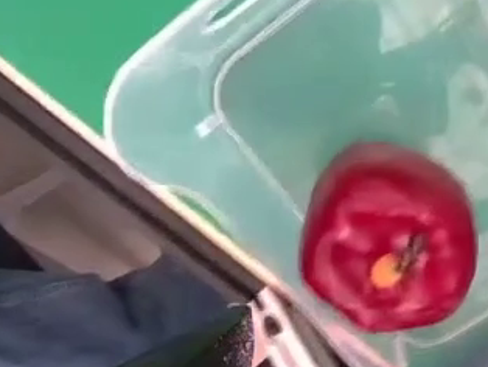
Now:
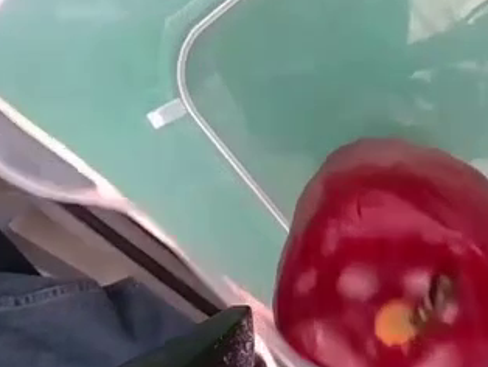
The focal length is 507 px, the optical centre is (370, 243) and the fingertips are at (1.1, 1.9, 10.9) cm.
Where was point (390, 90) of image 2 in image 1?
[371, 96]
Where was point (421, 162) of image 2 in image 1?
[404, 160]
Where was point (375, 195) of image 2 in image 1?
[371, 183]
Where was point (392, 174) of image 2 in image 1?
[383, 169]
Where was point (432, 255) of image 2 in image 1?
[410, 224]
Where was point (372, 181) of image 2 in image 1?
[369, 173]
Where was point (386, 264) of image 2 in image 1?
[379, 230]
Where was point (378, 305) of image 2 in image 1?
[373, 258]
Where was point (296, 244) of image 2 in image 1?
[315, 218]
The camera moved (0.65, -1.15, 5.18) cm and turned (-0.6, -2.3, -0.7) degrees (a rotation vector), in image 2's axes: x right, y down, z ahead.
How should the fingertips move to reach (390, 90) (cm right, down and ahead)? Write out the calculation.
Match in image 1: (371, 96)
Lens distortion: small
Without the rotation = (371, 96) rotated by (0.6, 2.3, 0.7) degrees = (393, 90)
Shift in x = 393 - 390 = 3 px, too small to triangulate
Depth by eye ~ 17.1 cm
Right of the camera = (x - centre x) * depth / focal length = (390 - 370) * 17.1 / 507 = 0.7 cm
Down from the camera = (y - centre y) * depth / focal length = (90 - 243) * 17.1 / 507 = -5.2 cm
From the fingertips = (right, down, depth) - fingertips = (0.7, -5.2, 17.1) - (1.1, 1.9, 10.9) = (-0.4, -7.1, 6.2) cm
Between the fingers? no
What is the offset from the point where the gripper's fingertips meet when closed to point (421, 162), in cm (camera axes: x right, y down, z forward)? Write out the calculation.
Match in image 1: (404, 160)
Lens distortion: small
Without the rotation = (404, 160) rotated by (0.6, 2.3, 0.7) degrees = (426, 155)
Shift in y = 155 - 162 = -7 px, too small to triangulate
Depth by eye ~ 12.0 cm
Right of the camera = (x - centre x) * depth / focal length = (421 - 370) * 12.0 / 507 = 1.2 cm
Down from the camera = (y - centre y) * depth / focal length = (162 - 243) * 12.0 / 507 = -1.9 cm
From the fingertips = (right, down, depth) - fingertips = (1.2, -1.9, 12.0) - (1.1, 1.9, 10.9) = (0.1, -3.8, 1.1) cm
Between the fingers? no
